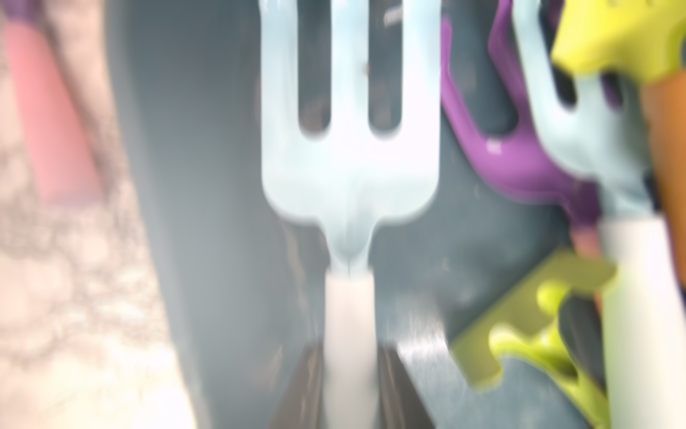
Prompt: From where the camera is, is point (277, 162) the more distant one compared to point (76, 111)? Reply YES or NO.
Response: NO.

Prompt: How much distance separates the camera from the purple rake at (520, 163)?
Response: 11.3 cm from the camera.

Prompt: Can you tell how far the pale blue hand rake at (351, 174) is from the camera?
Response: Around 9.5 cm.

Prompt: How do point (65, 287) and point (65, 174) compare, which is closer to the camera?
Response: Point (65, 174) is nearer the lens.

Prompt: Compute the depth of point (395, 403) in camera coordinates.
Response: It's about 6.3 cm away.

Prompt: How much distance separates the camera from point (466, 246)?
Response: 12.8 cm or so.

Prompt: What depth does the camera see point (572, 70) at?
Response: It's about 9.8 cm away.

